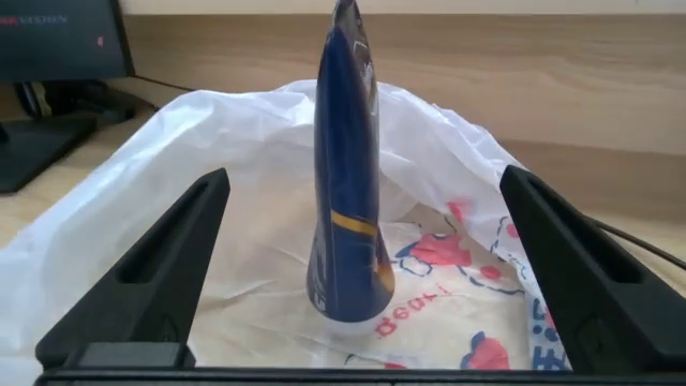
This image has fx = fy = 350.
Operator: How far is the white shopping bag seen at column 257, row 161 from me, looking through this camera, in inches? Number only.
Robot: 10.4
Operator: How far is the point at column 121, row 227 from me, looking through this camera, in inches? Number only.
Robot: 7.0
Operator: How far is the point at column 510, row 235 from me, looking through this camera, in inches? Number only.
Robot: 9.9
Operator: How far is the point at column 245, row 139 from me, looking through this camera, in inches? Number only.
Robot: 9.2
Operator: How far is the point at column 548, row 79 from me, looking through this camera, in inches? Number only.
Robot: 15.4
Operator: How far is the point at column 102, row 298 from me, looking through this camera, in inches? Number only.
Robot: 2.8
